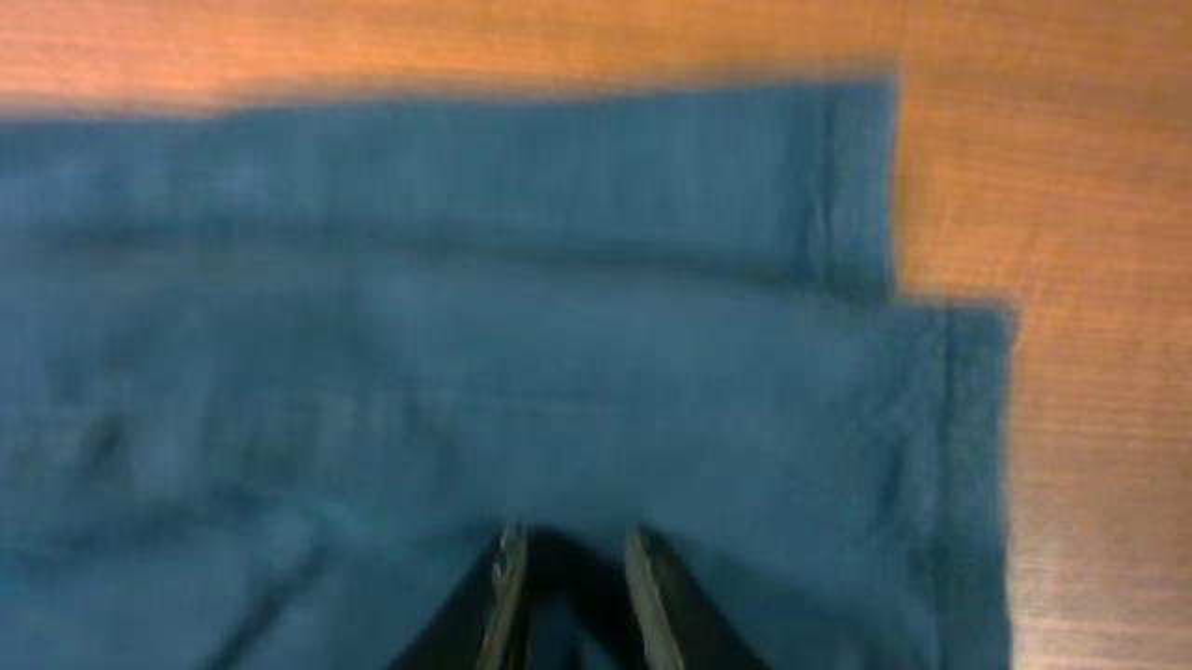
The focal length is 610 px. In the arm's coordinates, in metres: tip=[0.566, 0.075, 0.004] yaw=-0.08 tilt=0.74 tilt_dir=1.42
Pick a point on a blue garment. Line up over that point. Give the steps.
Blue garment: at (403, 322)
Where the gripper would land: (584, 551)
Gap right in the image ≈ -0.035 m
Gap up in the image ≈ 0.040 m
Image right, in the arm's axes = (cos(yaw), sin(yaw)) = (cos(-0.08), sin(-0.08)) = (0.997, -0.080)
Image up, in the arm's axes = (-sin(yaw), cos(yaw)) = (0.080, 0.997)
Move = gap right × image right + gap up × image up = -0.035 × (0.997, -0.080) + 0.040 × (0.080, 0.997) = (-0.032, 0.043) m
Goal = tip + move = (0.566, 0.075) + (-0.032, 0.043) = (0.534, 0.118) m
Length of the move = √((-0.032)² + 0.043²) = 0.054 m
Lined up already (within 0.02 m)? 0.054 ≥ 0.02, so no
